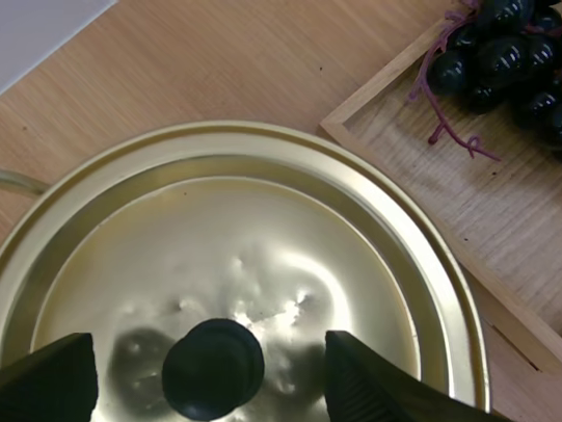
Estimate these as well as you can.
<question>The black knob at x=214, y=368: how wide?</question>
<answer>Around 0.023 metres across.</answer>
